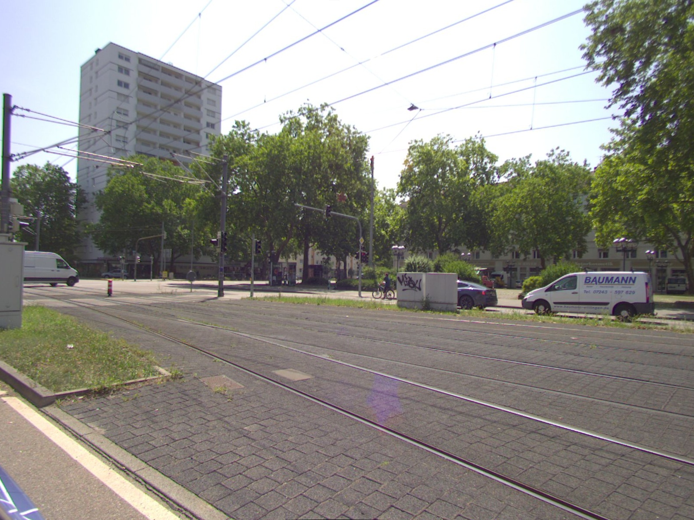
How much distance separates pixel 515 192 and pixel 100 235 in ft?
212

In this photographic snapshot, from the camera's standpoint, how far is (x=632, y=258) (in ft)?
228

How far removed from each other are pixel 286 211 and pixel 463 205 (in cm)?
3416

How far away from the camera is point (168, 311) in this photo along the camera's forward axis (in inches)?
561

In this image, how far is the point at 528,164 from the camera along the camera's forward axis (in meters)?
61.8

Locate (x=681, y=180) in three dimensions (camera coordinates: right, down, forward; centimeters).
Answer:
(1723, -397, 2270)

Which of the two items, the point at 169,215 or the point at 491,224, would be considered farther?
the point at 169,215

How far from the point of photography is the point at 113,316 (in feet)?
41.0

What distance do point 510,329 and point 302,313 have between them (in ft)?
22.1

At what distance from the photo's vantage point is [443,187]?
225 ft

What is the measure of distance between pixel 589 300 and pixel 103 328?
17.2 meters

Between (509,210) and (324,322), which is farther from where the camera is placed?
(509,210)

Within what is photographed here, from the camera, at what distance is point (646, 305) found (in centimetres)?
1643

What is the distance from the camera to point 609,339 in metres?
9.83

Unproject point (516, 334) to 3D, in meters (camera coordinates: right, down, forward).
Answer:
(3.95, 1.70, 10.17)

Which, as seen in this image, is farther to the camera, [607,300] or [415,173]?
[415,173]

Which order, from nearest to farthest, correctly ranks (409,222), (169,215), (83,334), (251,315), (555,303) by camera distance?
(83,334), (251,315), (555,303), (409,222), (169,215)

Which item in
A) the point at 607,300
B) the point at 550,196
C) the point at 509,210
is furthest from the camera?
the point at 509,210

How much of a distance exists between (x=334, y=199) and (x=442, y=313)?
33.6 m

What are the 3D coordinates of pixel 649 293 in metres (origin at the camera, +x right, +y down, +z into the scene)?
(11.26, 1.22, 16.35)

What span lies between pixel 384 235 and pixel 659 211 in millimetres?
48849

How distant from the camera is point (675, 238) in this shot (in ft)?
195

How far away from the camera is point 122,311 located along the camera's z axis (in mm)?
13829
